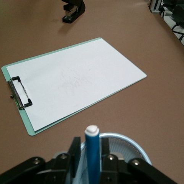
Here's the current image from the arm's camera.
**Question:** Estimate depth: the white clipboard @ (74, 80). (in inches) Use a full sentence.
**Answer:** Measured from the camera, the white clipboard @ (74, 80) is 14.3 inches away.

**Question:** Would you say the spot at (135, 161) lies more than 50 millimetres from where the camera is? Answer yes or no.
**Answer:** yes

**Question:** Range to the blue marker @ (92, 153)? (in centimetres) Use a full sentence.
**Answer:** The distance from the camera to the blue marker @ (92, 153) is 13.8 centimetres.

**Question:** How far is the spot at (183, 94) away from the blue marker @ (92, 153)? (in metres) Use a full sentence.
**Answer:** The distance of the spot at (183, 94) from the blue marker @ (92, 153) is about 0.313 metres.

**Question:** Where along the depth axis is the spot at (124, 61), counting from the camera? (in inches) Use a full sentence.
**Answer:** From the viewpoint of this photo, the spot at (124, 61) is 16.7 inches away.

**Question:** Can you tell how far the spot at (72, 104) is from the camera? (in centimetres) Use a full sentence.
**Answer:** The camera is separated from the spot at (72, 104) by 31.7 centimetres.

